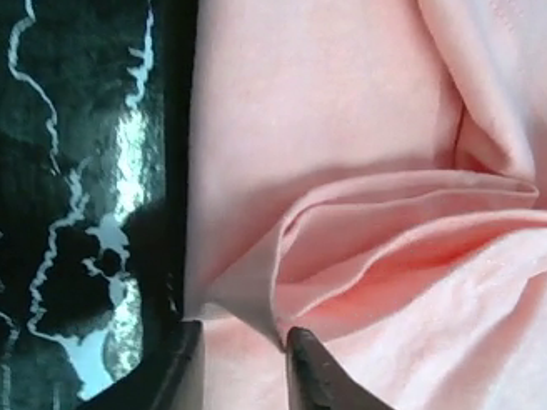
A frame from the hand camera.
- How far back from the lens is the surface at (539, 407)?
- 30.5 cm
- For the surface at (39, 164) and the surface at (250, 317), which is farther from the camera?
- the surface at (250, 317)
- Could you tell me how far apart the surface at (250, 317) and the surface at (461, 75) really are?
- 10.1 cm
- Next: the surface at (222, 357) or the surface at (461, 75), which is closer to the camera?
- the surface at (222, 357)
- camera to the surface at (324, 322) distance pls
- 17.8 cm
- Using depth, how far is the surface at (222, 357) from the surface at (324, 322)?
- 3.1 cm
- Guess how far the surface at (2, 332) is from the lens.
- 13.2 cm
